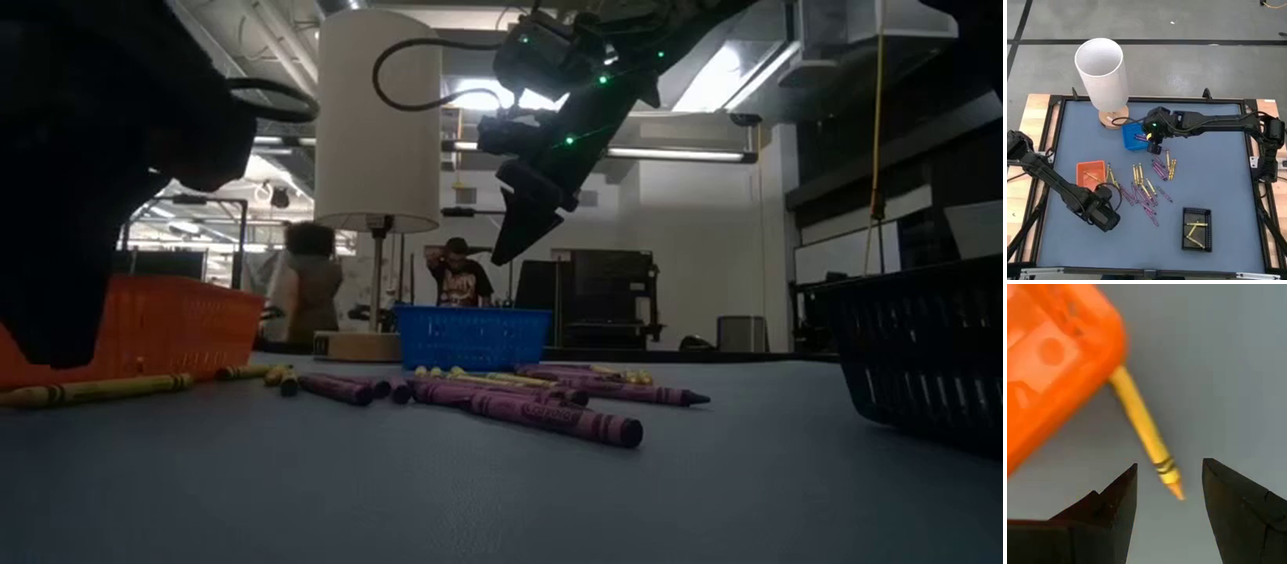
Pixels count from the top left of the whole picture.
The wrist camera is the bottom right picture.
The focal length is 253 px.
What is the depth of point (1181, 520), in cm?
13.4
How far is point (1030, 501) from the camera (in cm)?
12.7
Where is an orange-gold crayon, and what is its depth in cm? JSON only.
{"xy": [1142, 428], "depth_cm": 11.8}
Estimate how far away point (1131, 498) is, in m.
0.084
